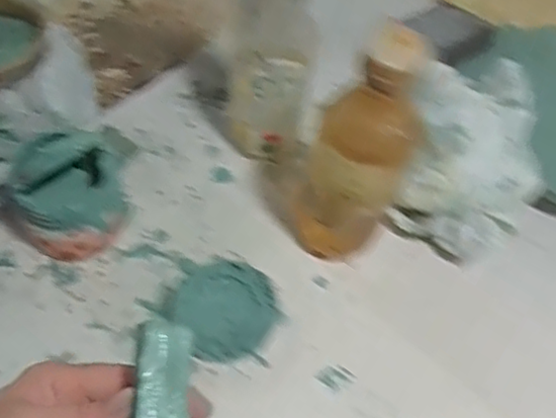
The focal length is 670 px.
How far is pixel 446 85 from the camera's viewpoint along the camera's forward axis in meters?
0.582

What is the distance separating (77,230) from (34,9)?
1.084 feet

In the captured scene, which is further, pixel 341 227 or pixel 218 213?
pixel 218 213

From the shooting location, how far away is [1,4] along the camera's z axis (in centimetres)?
69.6

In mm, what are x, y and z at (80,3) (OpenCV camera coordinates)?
(-225, -232, 777)

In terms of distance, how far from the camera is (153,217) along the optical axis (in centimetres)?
56.9

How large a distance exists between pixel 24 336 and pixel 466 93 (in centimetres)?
41.2

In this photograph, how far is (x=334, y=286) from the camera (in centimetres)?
55.6

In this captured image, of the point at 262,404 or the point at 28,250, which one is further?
the point at 28,250

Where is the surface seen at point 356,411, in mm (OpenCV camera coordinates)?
(59, 153, 499)

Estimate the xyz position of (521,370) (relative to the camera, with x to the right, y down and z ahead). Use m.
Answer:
(0.191, 0.128, 0.526)

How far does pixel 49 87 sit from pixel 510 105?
0.422m

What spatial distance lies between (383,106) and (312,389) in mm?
215

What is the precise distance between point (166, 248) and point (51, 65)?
0.238 metres

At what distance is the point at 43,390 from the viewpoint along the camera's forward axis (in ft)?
1.073

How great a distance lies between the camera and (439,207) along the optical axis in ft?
1.816

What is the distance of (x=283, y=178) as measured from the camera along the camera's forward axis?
610 mm

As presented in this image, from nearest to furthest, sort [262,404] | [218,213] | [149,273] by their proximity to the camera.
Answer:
1. [262,404]
2. [149,273]
3. [218,213]

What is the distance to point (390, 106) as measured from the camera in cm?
44.2

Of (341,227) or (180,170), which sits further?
(180,170)

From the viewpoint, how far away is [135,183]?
1.867 feet

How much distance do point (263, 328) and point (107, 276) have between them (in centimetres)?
13.2

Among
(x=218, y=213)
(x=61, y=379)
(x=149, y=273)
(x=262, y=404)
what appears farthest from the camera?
(x=218, y=213)
